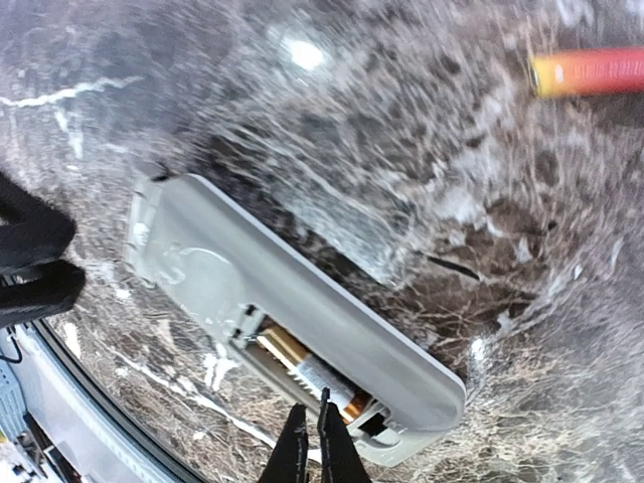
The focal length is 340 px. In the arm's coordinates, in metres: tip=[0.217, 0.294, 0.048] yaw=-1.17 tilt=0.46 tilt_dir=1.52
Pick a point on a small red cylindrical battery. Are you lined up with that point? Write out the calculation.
Small red cylindrical battery: at (559, 70)
Spot straight below the gripper: (331, 390)
Gap right in the picture: about 0.059 m
Gap up in the picture: about 0.099 m
Picture right, in the arm's axes = (cos(yaw), sin(yaw)) = (cos(-1.17), sin(-1.17)) = (0.390, -0.921)
Picture up, in the arm's axes = (-sin(yaw), cos(yaw)) = (0.921, 0.390)
Move = gap right * picture right + gap up * picture up = 0.059 * (0.390, -0.921) + 0.099 * (0.921, 0.390) = (0.114, -0.016) m
Target = tip + move = (0.217, 0.294) + (0.114, -0.016) = (0.331, 0.278) m
Distance to move = sqrt(0.114^2 + (-0.016)^2) = 0.115 m
Lined up (within 0.02 m)? 0.115 >= 0.02, so no
